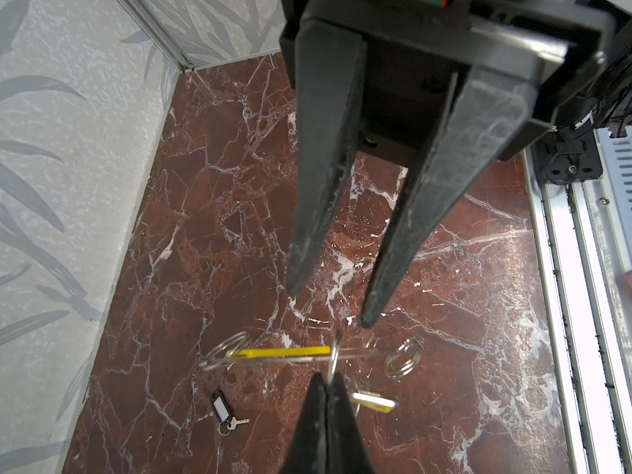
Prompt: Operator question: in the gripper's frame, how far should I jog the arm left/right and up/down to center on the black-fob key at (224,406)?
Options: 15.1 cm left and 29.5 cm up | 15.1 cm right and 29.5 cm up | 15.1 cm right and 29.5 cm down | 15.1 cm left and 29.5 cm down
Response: 15.1 cm left and 29.5 cm down

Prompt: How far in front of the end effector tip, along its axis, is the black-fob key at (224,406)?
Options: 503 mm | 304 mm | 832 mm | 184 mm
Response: 184 mm

